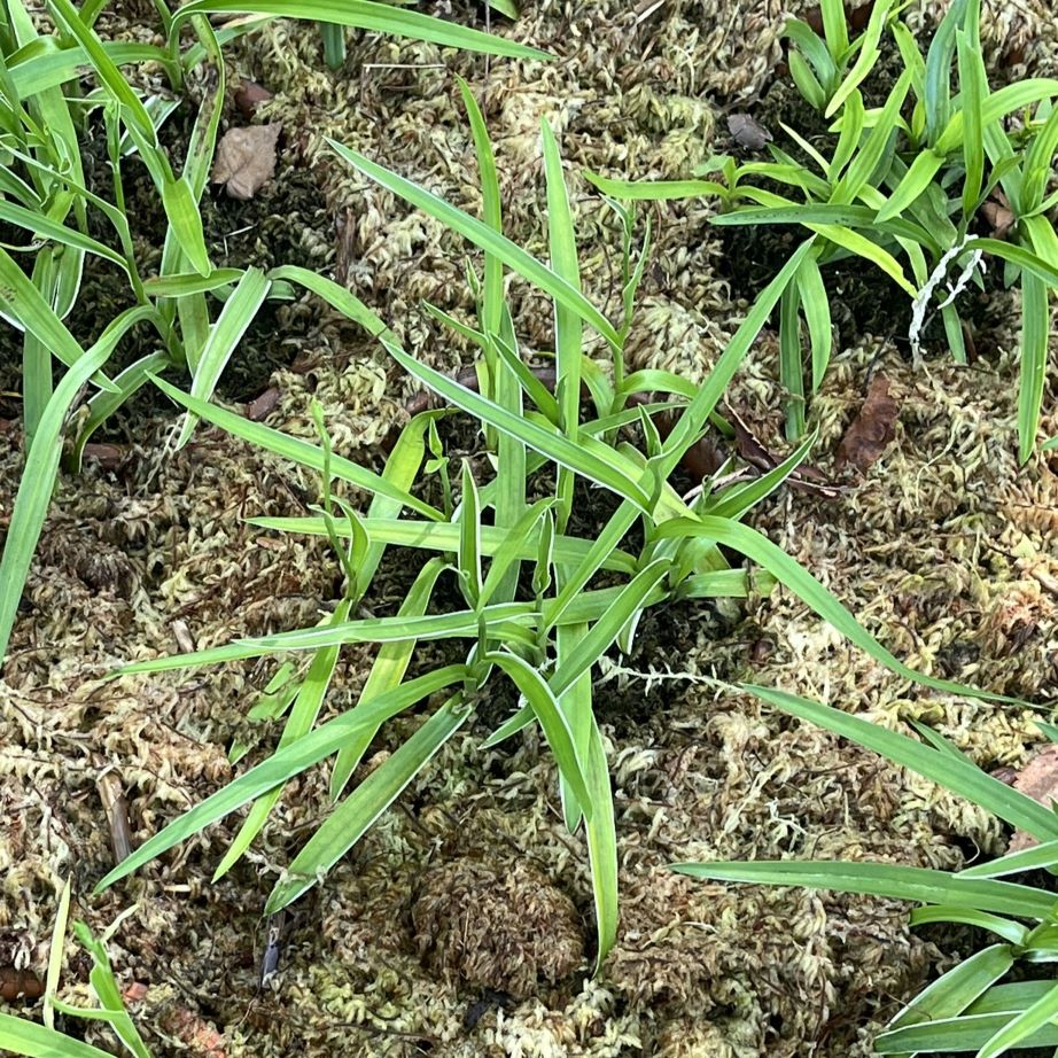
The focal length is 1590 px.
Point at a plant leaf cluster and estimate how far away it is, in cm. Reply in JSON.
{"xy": [499, 547], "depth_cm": 43.4}
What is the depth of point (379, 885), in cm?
43.8
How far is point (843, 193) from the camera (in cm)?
49.7
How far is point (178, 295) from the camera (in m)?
0.48
